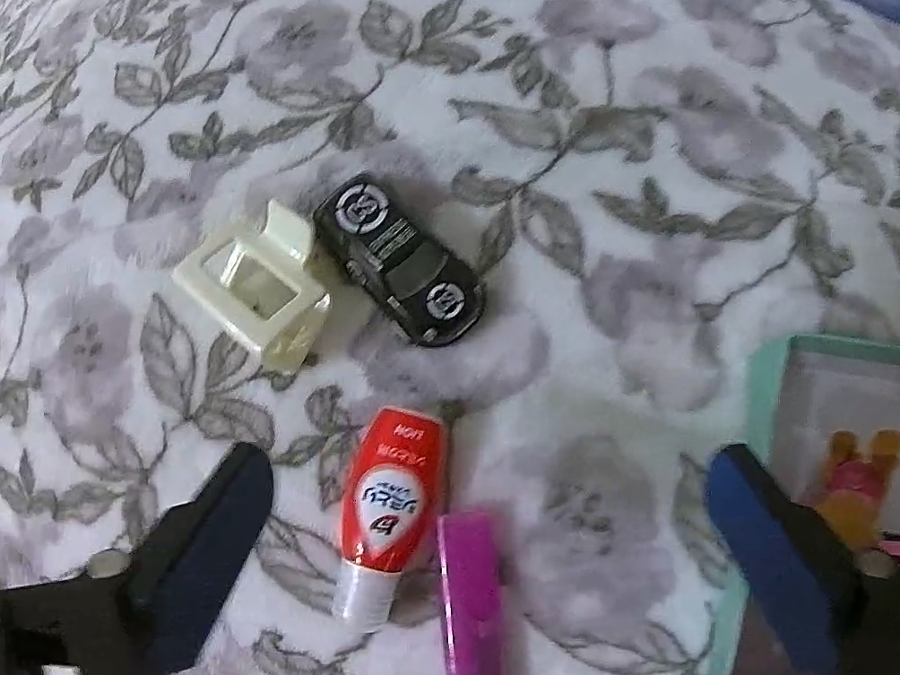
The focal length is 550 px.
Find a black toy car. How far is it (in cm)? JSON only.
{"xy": [427, 288], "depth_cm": 18.7}
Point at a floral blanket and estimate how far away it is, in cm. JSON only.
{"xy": [680, 158], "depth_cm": 22.4}
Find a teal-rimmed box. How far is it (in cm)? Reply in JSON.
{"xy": [770, 360], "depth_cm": 16.9}
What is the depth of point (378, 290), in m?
0.189
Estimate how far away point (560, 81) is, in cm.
24.1
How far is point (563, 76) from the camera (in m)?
0.242
